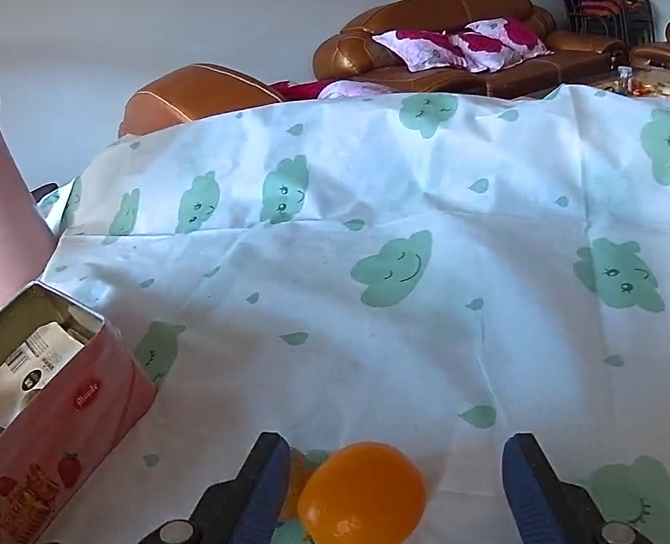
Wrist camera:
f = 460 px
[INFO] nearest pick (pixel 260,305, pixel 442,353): Pixel 442,353.
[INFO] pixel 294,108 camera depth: 37.8 cm.
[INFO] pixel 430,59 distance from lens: 218.1 cm.
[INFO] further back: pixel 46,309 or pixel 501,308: Pixel 46,309.
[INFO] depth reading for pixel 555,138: 26.7 cm.
